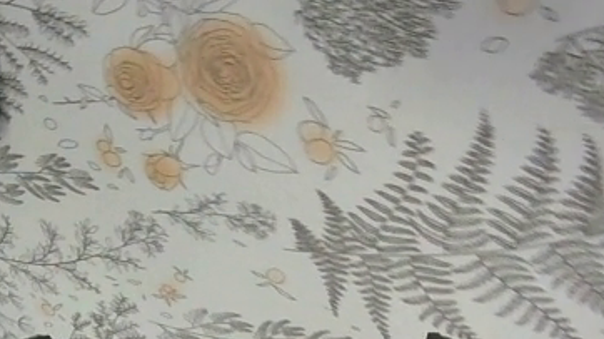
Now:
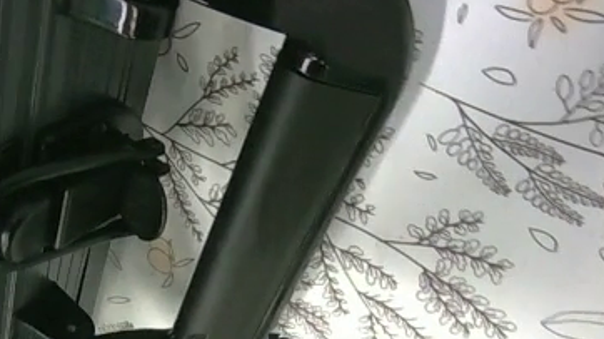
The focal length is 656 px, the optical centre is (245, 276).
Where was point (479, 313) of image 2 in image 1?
[68, 23]
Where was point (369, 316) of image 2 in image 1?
[31, 62]
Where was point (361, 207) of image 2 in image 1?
out of view
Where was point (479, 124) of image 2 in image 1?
out of view
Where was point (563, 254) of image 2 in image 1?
out of view
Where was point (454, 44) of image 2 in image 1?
out of view
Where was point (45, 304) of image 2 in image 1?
out of view
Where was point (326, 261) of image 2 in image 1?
out of view
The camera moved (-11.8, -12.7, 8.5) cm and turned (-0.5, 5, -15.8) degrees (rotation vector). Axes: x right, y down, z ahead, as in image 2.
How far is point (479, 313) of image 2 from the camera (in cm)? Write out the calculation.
In image 1: (68, 23)
Lens distortion: small
Corrected for the turn = (68, 23) rotated by (0.5, -5, 15.8) degrees = (84, -37)
Disparity in x = 84 − 479 = -395 px
Pixels from centre = 84 − 245 = -161 px
Depth = (focal length × move right − pixels from centre × move ahead) ÷ disparity = (656 × (-11.8) − (-161) × 8.5) ÷ (-395) = (-7740.8 − (-1368.5)) ÷ (-395) = -6372.3 ÷ (-395) = 16.1 cm
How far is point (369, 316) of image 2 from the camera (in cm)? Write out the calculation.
In image 1: (31, 62)
Lens distortion: small
Corrected for the turn = (31, 62) rotated by (0.5, -5, 15.8) degrees = (36, -10)
Disparity in x = 36 − 369 = -333 px
Pixels from centre = 36 − 245 = -209 px
Depth = (focal length × move right − pixels from centre × move ahead) ÷ disparity = (656 × (-11.8) − (-209) × 8.5) ÷ (-333) = (-7740.8 − (-1776.5)) ÷ (-333) = -5964.3 ÷ (-333) = 17.9 cm
